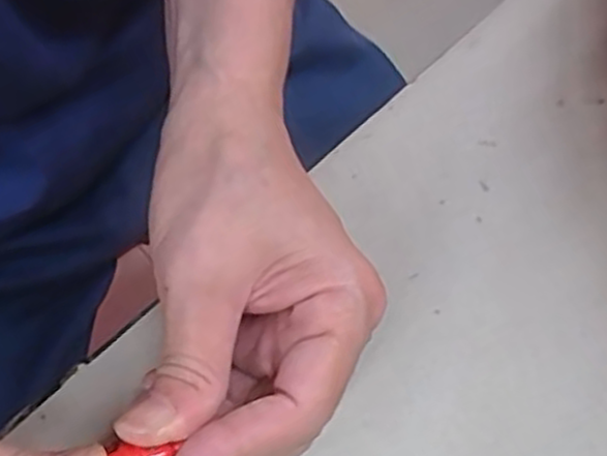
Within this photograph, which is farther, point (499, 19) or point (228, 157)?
point (499, 19)

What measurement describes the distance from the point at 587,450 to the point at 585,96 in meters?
0.128

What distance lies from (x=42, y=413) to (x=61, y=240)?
166mm

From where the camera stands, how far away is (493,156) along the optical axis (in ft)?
0.956

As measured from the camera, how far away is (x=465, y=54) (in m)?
0.301

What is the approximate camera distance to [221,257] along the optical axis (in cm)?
21.1

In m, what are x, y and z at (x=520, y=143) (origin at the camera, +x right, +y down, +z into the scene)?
(0.079, -0.030, 0.295)

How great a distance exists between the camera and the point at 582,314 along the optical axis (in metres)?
0.280

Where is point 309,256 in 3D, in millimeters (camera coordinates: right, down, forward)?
(1, 8, 217)

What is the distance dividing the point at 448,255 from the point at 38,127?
185 millimetres

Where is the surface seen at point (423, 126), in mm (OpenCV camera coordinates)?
(43, -37, 293)

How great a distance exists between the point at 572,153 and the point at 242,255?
0.477 feet

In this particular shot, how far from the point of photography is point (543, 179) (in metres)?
0.292

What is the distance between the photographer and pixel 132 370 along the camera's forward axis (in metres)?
0.259

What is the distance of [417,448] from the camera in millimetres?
262

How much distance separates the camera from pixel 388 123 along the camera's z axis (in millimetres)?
293

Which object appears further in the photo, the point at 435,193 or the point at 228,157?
the point at 435,193

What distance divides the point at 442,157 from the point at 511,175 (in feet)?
0.084

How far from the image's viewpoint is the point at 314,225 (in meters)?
0.224
